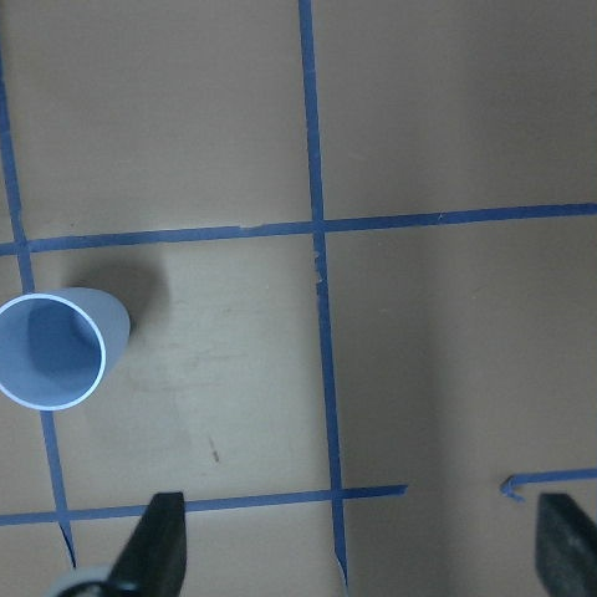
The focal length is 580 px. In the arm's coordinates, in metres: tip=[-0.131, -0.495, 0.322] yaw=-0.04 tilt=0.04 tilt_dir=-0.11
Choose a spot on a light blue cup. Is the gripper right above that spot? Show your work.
Light blue cup: pixel (52, 342)
Spot straight below the gripper: (312, 323)
Gap right in the picture ≈ -0.208 m
Gap up in the picture ≈ -0.006 m
Picture right, in the arm's axes = (cos(yaw), sin(yaw)) = (cos(-0.04), sin(-0.04)) = (0.999, -0.040)
Picture up, in the arm's axes = (-sin(yaw), cos(yaw)) = (0.040, 0.999)
Move = gap right × picture right + gap up × picture up = -0.208 × (0.999, -0.040) + (-0.006) × (0.040, 0.999) = (-0.208, 0.002) m
Target = tip + move = (-0.131, -0.495) + (-0.208, 0.002) = (-0.339, -0.493) m
Length of the move = √((-0.208)² + 0.002²) = 0.208 m
Lined up (within 0.02 m)? 0.208 ≥ 0.02, so no
